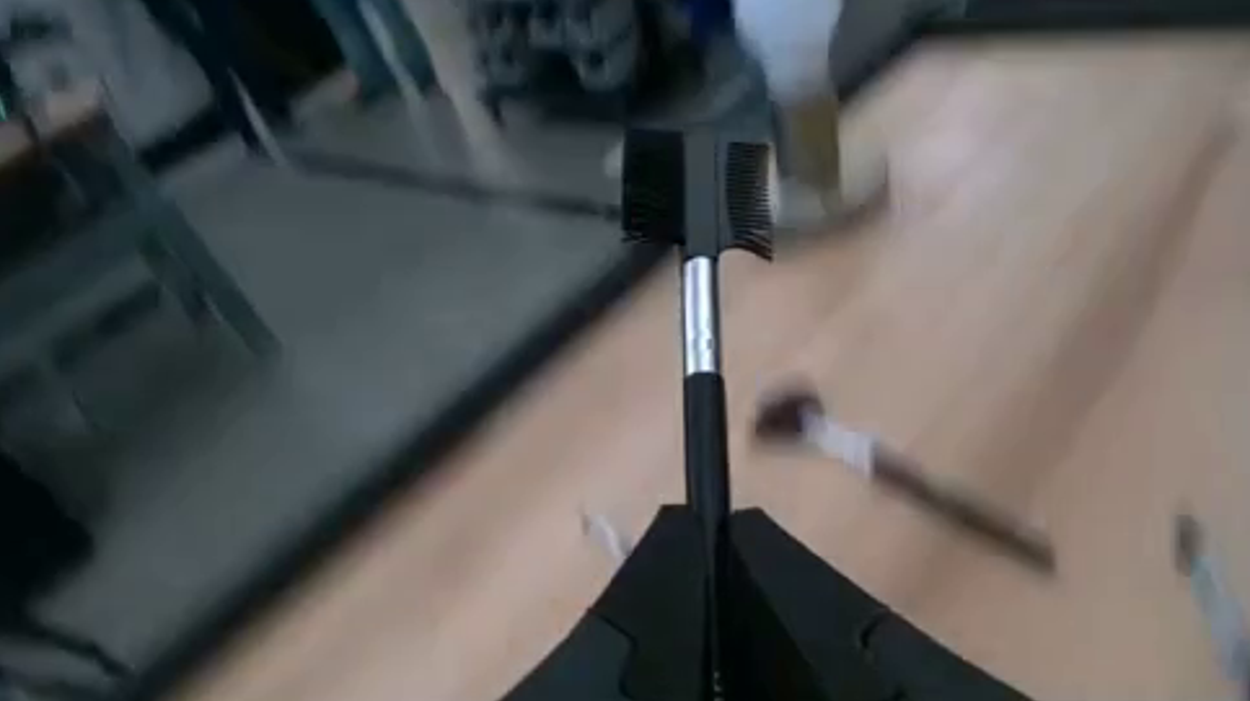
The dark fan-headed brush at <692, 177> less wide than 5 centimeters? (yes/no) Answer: Yes.
